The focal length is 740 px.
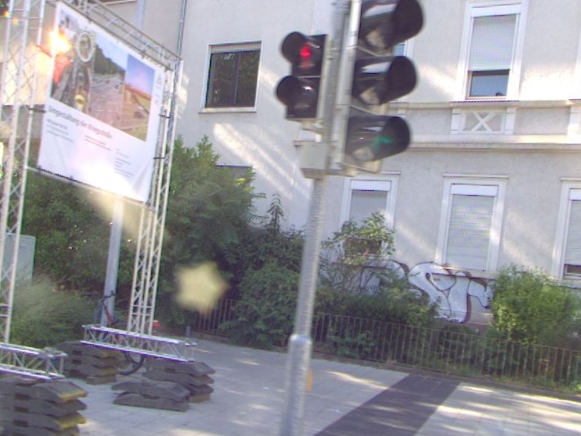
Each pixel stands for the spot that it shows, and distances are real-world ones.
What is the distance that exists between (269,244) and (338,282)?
3.10 m

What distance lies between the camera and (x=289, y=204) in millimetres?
18944

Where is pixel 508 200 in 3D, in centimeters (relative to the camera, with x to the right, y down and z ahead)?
(476, -36, 1620)

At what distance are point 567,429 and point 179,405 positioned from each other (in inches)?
203

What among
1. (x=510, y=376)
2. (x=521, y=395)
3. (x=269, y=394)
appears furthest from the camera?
(x=510, y=376)

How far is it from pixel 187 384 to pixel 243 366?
11.5ft

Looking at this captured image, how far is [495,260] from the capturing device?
52.9 feet

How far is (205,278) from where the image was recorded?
569 inches

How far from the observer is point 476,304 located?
53.2 ft

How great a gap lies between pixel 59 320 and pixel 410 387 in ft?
18.0

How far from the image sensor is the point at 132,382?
9.30 m

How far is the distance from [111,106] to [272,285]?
7.20 m

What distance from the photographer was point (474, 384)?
12901 mm

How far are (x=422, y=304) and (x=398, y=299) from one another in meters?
1.85

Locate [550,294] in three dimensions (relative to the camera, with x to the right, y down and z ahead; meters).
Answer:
(4.84, 1.37, 13.61)

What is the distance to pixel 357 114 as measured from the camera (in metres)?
4.89

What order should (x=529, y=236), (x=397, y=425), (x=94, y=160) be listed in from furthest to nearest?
(x=529, y=236)
(x=397, y=425)
(x=94, y=160)

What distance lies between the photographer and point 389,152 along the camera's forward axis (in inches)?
196

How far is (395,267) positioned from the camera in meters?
17.2

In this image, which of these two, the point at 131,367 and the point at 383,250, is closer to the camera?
the point at 131,367

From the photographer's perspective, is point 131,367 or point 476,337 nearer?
point 131,367

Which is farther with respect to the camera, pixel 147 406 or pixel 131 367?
pixel 131 367

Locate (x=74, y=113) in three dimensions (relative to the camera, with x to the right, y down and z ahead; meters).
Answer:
(-2.10, -0.96, 7.26)
